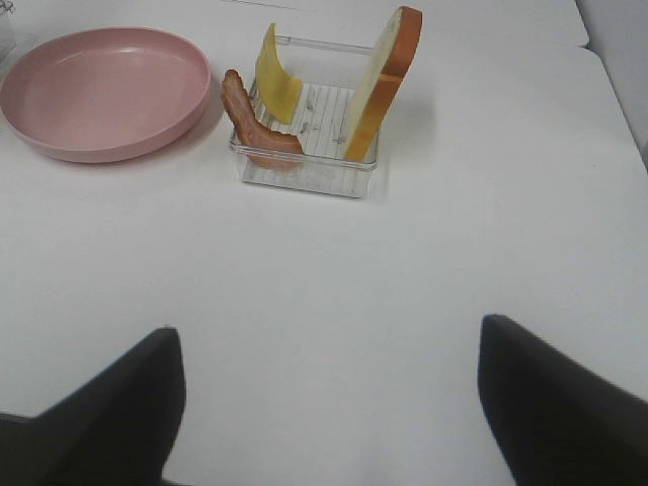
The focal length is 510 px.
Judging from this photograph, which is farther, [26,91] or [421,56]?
[421,56]

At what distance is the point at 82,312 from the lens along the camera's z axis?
38.4 centimetres

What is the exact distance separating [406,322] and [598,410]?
32.0 centimetres

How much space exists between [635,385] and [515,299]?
3.92 inches

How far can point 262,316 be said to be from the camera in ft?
1.278

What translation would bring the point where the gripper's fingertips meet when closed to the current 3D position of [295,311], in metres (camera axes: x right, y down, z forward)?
(-0.023, 0.036, 0.274)

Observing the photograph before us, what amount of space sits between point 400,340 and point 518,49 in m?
0.458

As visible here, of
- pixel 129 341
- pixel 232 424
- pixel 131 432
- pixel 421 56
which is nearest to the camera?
pixel 131 432

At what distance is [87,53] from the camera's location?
57.5 centimetres

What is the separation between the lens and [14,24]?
624 millimetres

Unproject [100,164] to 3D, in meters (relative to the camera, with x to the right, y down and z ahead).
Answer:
(-0.212, -0.057, 0.483)

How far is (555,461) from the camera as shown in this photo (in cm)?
8.8

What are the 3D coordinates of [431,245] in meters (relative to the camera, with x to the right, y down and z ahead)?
(0.094, 0.018, 0.444)

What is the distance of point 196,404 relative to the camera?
34.5 cm

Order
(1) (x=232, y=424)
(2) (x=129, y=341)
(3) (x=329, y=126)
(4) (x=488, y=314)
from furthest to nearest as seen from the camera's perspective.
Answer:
(3) (x=329, y=126) > (4) (x=488, y=314) > (2) (x=129, y=341) > (1) (x=232, y=424)

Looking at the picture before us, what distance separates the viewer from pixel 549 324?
1.313ft

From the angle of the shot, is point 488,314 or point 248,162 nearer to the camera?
point 488,314

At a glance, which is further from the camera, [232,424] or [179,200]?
[179,200]

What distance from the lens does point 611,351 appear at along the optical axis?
0.389 metres

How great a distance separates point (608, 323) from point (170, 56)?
1.686 feet

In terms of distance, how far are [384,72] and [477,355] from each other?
0.239m

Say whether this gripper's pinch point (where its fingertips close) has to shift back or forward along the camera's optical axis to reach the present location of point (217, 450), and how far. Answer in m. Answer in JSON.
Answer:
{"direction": "forward", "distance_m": 0.207}

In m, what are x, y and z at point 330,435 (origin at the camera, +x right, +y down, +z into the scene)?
(0.004, 0.139, 0.336)

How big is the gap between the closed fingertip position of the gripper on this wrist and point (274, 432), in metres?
0.242

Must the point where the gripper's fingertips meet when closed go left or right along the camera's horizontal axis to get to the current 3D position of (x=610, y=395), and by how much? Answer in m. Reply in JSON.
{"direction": "right", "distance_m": 0.046}

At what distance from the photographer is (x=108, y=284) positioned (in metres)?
0.401

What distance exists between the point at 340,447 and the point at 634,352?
235 mm
